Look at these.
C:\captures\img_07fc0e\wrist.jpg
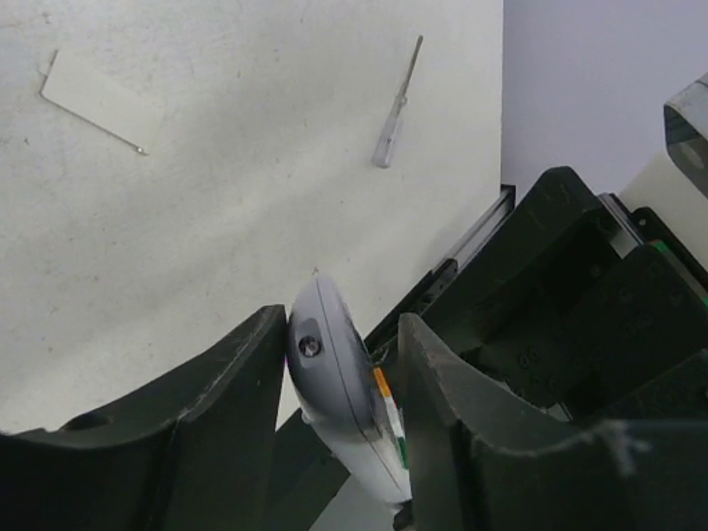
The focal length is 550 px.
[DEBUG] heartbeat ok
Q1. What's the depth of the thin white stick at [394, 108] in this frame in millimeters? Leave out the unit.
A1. 486

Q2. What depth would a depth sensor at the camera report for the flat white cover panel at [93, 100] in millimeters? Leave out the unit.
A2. 253

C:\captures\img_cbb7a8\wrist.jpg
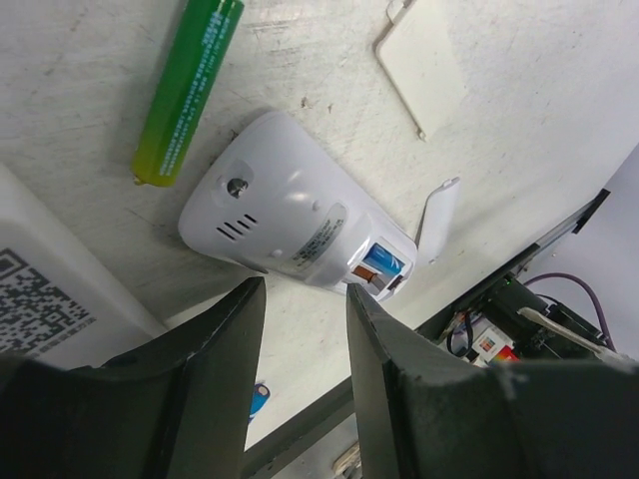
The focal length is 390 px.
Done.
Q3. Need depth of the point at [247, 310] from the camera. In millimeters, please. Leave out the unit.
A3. 115

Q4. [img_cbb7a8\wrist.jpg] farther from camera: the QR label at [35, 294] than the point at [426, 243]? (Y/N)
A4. N.

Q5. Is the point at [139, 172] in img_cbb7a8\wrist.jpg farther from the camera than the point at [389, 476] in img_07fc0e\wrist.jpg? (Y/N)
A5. N.

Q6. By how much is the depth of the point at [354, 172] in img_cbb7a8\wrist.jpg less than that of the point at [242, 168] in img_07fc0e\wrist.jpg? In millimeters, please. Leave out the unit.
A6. 193

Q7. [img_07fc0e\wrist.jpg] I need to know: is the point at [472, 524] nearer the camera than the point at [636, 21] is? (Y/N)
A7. Y.

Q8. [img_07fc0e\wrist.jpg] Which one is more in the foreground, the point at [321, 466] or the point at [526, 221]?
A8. point at [526, 221]

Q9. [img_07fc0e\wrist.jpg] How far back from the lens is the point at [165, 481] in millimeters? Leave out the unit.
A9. 63

